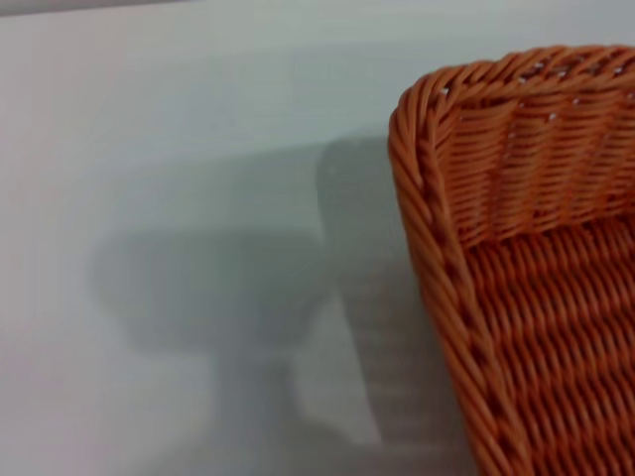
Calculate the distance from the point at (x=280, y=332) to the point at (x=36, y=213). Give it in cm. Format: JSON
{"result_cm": 12.1}
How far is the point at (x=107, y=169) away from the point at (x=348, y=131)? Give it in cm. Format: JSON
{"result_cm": 12.1}
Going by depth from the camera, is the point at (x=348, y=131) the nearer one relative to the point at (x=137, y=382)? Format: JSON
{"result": false}
